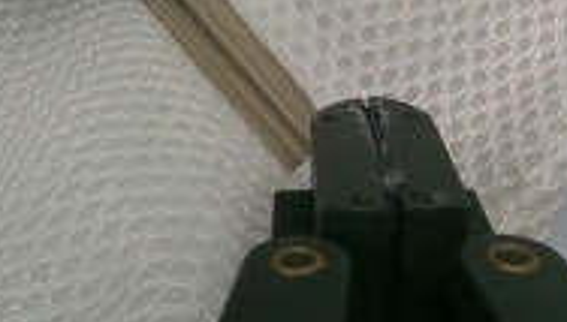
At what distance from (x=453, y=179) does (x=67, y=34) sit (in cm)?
8.2

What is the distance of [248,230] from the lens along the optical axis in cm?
10.1

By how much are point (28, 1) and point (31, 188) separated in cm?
4.1

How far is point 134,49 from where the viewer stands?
0.397 ft

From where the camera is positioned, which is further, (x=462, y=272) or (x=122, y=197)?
(x=122, y=197)

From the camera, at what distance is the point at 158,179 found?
4.11 inches

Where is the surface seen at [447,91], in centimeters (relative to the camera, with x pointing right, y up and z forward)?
(2.7, 1.1, 10.5)

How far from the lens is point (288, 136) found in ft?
0.355

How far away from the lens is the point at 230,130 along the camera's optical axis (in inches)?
4.36

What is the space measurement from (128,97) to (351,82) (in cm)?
3.9

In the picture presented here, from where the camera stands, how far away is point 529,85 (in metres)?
0.101

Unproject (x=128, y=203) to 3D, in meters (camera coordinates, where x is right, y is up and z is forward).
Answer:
(-0.024, -0.006, 0.104)

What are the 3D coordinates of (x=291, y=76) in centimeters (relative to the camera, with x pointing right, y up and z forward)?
(0.2, 1.5, 11.3)

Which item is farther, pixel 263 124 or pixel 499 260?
pixel 263 124

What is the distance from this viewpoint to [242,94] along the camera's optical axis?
113 millimetres

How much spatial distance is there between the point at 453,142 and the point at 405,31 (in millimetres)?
23

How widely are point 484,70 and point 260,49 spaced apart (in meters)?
0.039

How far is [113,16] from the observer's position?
0.407ft

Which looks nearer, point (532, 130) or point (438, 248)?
point (438, 248)

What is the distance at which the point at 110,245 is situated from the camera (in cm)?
10.2
